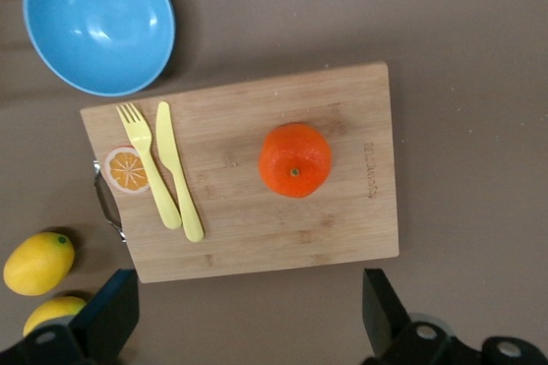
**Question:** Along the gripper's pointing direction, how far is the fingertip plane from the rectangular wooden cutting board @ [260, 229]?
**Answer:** 28.7 cm

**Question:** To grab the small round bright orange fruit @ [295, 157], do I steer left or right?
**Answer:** right

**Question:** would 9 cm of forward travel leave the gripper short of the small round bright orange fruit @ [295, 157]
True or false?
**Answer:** true

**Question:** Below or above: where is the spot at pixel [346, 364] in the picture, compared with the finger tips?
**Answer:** below

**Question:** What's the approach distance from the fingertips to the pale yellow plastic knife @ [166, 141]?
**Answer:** 25.8 cm

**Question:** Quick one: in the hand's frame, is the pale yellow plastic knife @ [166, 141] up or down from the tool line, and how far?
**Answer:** up: 3.1 cm

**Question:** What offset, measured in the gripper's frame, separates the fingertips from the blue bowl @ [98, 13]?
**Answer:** left: 16.5 cm, up: 16.2 cm, forward: 22.6 cm

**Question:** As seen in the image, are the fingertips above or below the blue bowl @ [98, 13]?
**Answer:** below

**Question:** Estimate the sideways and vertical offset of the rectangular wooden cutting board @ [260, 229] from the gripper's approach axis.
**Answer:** left: 0.9 cm, down: 7.9 cm

